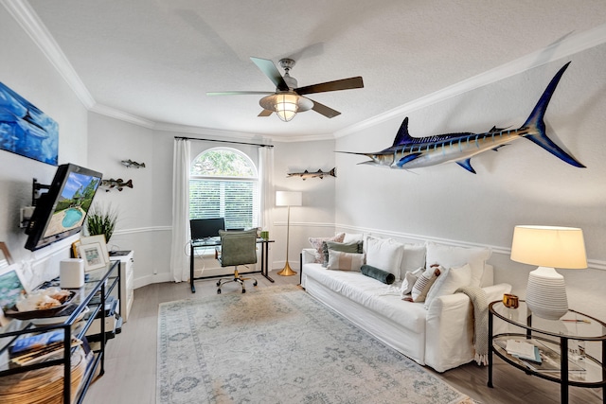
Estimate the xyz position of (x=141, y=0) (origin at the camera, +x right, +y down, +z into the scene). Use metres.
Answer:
(-1.01, -1.26, 1.78)

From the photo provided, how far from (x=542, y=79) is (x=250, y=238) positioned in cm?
369

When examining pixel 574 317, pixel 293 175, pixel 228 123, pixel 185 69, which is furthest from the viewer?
pixel 293 175

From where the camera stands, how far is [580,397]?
2012 millimetres

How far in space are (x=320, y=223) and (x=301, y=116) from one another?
2.10 meters

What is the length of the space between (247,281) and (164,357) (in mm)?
2324

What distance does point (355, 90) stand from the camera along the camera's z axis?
321cm

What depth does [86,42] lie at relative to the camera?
2.26 metres

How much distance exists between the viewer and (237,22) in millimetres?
1985

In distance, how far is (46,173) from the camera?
7.94 feet

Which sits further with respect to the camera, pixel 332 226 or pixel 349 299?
pixel 332 226

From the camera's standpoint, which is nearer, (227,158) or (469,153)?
(469,153)

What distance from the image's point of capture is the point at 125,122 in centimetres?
423

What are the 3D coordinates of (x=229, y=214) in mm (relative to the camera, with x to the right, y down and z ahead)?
(-1371, 230, 5309)

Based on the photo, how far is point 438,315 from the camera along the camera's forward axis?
224 centimetres

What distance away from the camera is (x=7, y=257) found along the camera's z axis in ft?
5.74

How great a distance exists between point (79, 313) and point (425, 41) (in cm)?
293

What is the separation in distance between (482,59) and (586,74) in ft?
2.38

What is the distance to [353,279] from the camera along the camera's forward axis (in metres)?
3.35

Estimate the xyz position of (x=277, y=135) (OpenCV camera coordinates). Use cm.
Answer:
(-48, -127, 543)

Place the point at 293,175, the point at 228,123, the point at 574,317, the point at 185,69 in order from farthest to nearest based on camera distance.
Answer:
the point at 293,175 → the point at 228,123 → the point at 185,69 → the point at 574,317

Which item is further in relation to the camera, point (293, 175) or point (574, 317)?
point (293, 175)

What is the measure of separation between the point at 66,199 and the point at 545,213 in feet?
12.7
